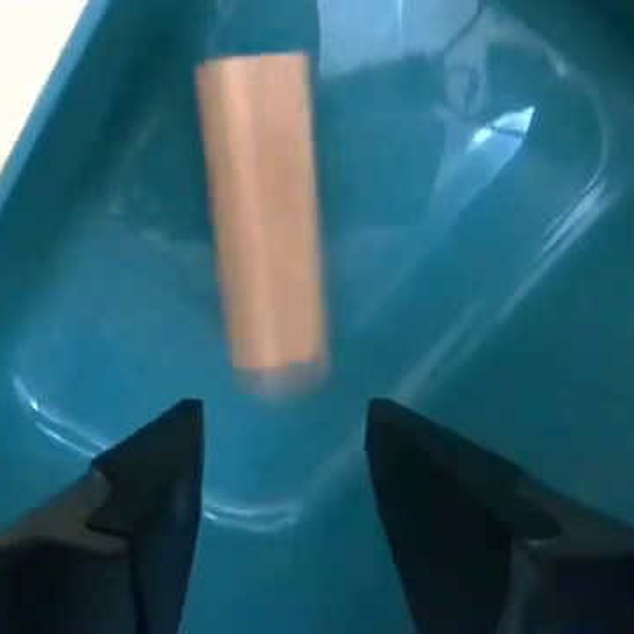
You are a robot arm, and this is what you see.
What's the planar correction from the current tool axis to the tan block?
=> 0.4 centimeters left / 3.3 centimeters up
Distance the end effector must still advance to draw level with the tan block?
=> 3.9 centimeters
